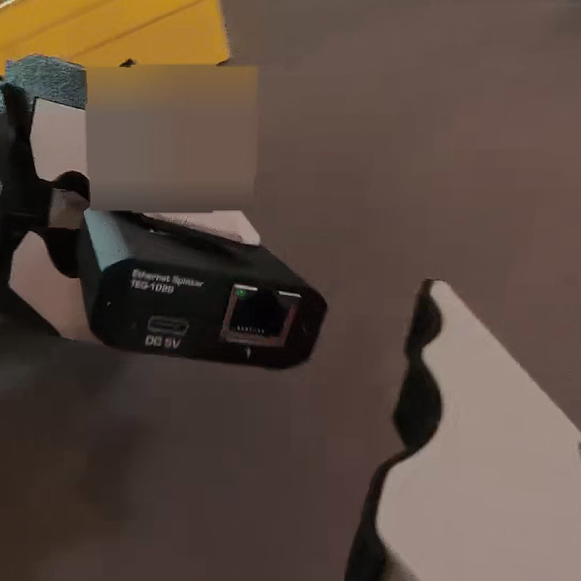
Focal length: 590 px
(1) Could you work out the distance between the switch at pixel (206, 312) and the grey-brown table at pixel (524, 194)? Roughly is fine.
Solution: 22 cm
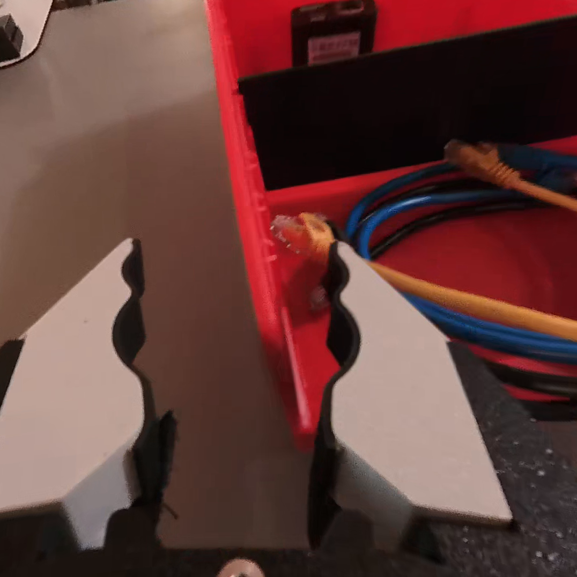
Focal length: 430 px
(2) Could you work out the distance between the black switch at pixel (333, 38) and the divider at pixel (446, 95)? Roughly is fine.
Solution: 10 cm
